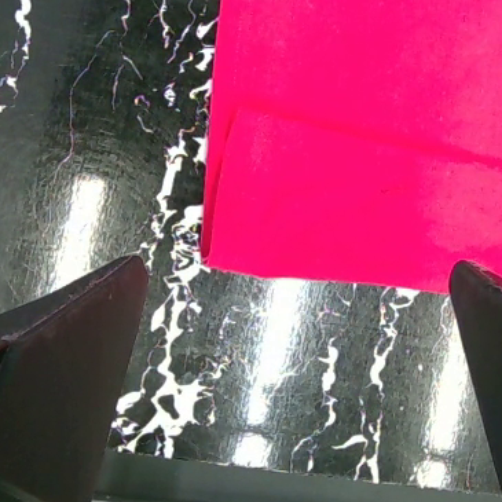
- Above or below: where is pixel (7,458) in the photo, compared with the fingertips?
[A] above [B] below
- [B] below
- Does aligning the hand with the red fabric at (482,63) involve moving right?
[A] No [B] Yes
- [B] Yes
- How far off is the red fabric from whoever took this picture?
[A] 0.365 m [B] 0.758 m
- [A] 0.365 m
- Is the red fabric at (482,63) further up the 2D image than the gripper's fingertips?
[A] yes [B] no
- [A] yes
